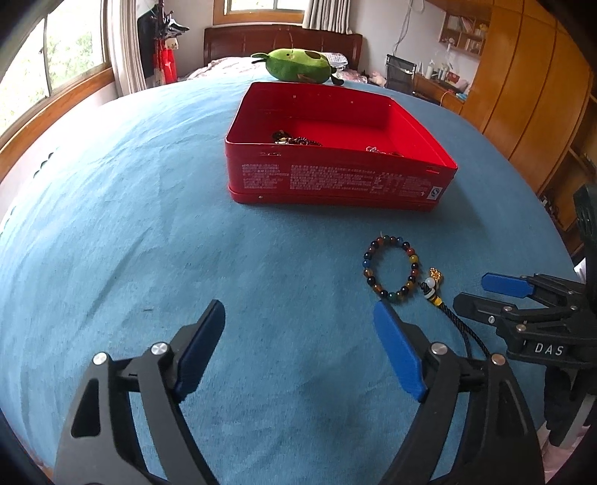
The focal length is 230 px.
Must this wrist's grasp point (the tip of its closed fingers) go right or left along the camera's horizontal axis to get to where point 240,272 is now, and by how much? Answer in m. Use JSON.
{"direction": "left", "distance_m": 0.047}

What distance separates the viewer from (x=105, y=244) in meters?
0.176

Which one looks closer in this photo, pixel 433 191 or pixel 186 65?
pixel 433 191

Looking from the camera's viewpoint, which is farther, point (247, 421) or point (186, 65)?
point (186, 65)

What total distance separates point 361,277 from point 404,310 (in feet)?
0.157

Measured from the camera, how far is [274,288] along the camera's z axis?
17.7cm

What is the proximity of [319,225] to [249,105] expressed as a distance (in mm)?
220

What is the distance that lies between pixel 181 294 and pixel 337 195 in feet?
0.563

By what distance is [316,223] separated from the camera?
220 mm

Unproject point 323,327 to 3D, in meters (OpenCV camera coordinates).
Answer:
(0.018, 0.061, 0.163)

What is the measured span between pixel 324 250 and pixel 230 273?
83mm

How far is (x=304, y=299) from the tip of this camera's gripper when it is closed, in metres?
0.045

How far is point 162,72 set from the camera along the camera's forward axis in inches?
55.61

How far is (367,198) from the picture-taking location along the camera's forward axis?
23.2 centimetres

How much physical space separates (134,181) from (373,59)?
308.4cm

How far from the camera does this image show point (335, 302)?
17.6 cm

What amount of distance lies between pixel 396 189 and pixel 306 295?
0.475 feet

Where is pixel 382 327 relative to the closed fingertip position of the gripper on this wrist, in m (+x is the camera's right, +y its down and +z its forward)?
(0.040, 0.004, -0.032)

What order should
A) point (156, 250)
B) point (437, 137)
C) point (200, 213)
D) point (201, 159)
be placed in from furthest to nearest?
point (437, 137) → point (201, 159) → point (200, 213) → point (156, 250)

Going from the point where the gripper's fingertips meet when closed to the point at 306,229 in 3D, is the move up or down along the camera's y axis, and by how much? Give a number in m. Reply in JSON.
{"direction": "up", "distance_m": 0.050}

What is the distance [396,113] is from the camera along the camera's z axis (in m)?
0.324

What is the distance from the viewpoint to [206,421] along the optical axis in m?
0.112

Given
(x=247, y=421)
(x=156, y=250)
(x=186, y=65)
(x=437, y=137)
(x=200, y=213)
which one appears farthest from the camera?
(x=186, y=65)

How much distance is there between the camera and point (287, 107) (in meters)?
0.343

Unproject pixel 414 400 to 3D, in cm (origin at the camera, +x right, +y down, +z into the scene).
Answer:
(8.9, 12.0, 13.1)

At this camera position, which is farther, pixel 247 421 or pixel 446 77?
pixel 446 77

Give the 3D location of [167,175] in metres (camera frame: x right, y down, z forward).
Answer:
(-0.164, -0.087, 0.242)
